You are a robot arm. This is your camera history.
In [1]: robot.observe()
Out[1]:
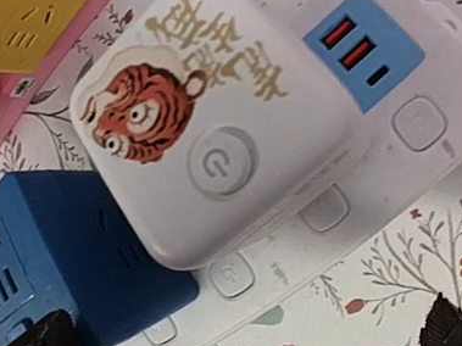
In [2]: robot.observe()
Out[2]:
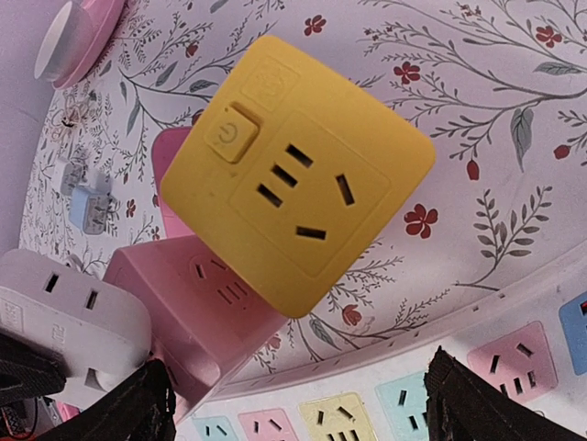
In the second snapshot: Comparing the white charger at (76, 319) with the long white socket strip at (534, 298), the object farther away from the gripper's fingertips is the long white socket strip.
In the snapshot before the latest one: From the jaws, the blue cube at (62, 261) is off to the left as seen in the photo.
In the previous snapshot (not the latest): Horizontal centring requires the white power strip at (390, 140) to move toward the left.
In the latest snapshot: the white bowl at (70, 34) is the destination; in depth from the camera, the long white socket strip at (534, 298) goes farther
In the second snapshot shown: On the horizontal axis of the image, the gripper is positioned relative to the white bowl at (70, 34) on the right.
